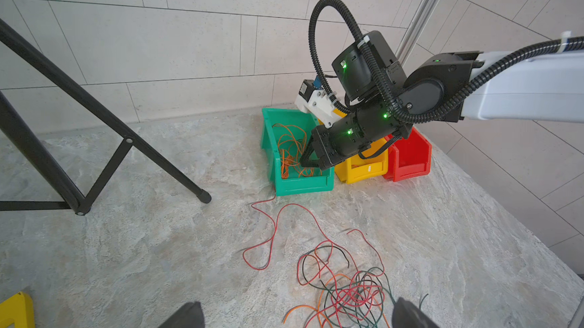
Would moving the gripper 74 centimeters in its pointing direction leave it still before the green bin located at (299,186)? (Y/N)
Answer: N
